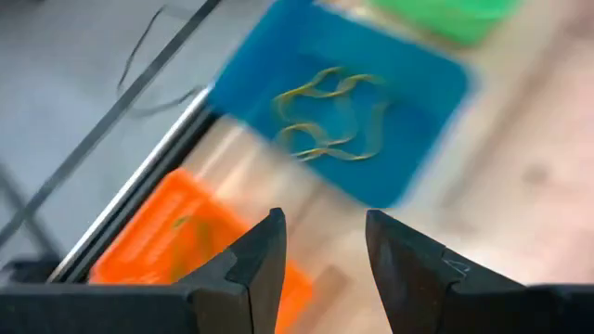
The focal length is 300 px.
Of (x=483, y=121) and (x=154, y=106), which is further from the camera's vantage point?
(x=154, y=106)

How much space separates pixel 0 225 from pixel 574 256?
2058mm

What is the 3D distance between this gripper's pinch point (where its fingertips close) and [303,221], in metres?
0.170

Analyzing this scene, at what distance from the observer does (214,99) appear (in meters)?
0.261

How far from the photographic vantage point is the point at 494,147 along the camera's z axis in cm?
25.9

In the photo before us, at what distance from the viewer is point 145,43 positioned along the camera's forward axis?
5.075ft

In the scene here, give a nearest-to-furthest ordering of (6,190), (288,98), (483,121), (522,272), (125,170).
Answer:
(522,272), (483,121), (288,98), (125,170), (6,190)

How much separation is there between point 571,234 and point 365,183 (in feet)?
0.528

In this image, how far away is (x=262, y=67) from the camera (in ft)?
0.976

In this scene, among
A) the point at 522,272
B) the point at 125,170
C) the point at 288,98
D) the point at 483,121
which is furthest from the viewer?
the point at 125,170

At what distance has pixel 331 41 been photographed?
0.285 meters

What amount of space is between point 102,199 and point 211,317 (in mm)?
1576

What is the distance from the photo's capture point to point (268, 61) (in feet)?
0.986

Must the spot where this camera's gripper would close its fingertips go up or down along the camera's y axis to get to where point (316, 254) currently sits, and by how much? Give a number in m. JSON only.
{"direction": "down", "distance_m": 0.056}

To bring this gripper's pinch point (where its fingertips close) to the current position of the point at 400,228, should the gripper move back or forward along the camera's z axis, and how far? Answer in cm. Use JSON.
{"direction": "back", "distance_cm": 2.2}

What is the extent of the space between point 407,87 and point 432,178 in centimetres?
8.5

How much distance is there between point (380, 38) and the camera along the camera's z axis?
24.5 cm

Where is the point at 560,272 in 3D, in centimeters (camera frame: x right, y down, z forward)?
(19.7, 7.7, 22.5)

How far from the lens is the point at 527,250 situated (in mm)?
233

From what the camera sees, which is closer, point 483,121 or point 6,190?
point 483,121

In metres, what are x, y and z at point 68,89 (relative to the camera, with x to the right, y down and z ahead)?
(-1.235, -0.429, 1.586)

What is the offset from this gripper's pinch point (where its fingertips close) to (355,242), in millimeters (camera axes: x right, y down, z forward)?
(39, 44, 153)

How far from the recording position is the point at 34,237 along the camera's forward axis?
137.5 cm

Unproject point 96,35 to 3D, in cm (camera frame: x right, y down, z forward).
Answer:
(-112.2, -74.3, 164.5)

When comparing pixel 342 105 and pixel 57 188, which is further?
pixel 57 188

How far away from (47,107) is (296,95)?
1867 millimetres

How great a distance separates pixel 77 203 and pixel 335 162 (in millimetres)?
1526
